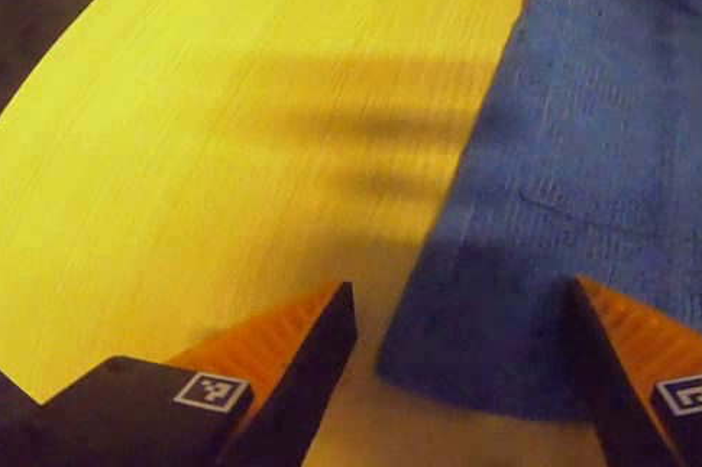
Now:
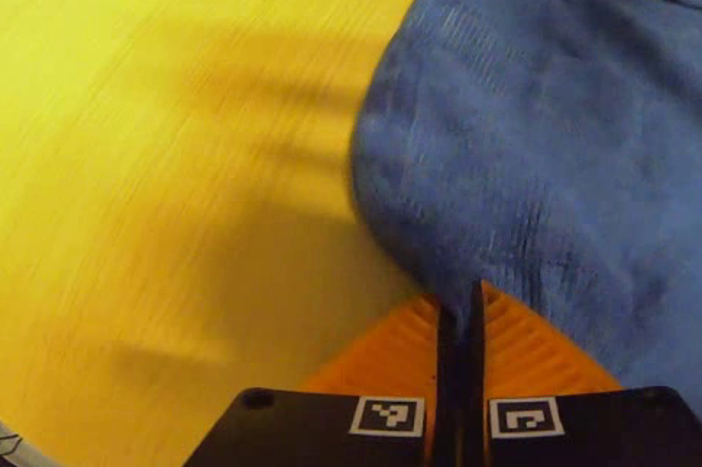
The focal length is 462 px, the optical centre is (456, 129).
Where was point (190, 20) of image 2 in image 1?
[302, 32]
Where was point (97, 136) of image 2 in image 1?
[224, 157]
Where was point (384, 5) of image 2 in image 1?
out of view
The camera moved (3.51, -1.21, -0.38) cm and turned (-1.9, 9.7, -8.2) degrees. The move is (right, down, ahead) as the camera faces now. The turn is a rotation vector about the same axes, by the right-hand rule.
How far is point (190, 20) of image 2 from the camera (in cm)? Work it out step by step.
Same point in image 1: (302, 32)
Lens distortion: too large to triangulate
Depth ≈ 21.2 cm
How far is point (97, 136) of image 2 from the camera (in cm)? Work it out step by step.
Same point in image 1: (224, 157)
Lens distortion: too large to triangulate
Depth ≈ 16.5 cm
